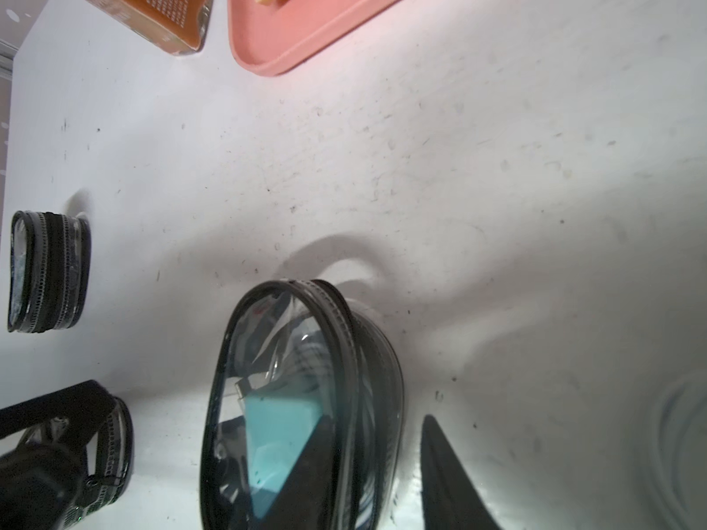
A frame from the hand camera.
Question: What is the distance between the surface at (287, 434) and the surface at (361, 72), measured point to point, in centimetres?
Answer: 15.3 centimetres

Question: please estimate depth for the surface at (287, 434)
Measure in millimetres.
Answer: 111 millimetres

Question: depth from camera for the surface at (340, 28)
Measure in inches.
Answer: 5.8 inches

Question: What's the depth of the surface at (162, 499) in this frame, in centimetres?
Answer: 21.0 centimetres

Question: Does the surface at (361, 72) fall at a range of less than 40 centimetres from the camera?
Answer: yes

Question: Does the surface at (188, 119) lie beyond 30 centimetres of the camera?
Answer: no

